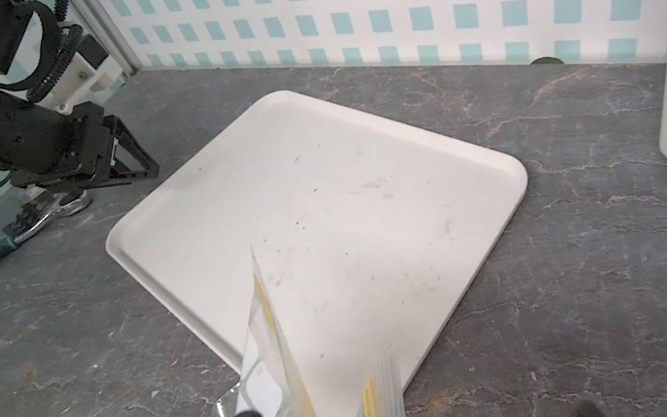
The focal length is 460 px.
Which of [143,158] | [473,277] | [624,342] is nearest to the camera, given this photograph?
[624,342]

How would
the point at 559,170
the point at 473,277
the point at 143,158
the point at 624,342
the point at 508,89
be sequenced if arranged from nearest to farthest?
1. the point at 624,342
2. the point at 473,277
3. the point at 559,170
4. the point at 508,89
5. the point at 143,158

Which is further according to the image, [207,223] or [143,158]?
[143,158]

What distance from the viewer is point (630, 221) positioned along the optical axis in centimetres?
32.9

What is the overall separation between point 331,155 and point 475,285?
232 millimetres

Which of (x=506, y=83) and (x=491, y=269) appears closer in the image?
(x=491, y=269)

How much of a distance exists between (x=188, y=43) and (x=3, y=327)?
0.49 meters

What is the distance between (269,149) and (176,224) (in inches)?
5.02

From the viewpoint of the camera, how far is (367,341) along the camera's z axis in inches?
13.74

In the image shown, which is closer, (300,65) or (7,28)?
(7,28)

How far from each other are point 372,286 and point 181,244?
0.736ft

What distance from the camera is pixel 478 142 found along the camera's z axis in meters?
0.45

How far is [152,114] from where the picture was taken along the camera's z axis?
73.4cm

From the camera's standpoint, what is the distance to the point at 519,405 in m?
0.28

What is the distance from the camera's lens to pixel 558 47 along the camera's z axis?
0.52 meters

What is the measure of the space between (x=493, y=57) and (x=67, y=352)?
55.6 cm

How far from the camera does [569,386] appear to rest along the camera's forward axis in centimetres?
27.5

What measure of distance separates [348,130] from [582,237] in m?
0.28

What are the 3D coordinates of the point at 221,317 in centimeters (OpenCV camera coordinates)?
(-9.3, 8.7, 42.1)

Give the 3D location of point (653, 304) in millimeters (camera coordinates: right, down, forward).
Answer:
(220, 62, 284)

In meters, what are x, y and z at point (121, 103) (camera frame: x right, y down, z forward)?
(-0.332, -0.159, 0.794)

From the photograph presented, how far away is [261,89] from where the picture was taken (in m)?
0.67

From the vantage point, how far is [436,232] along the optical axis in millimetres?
391
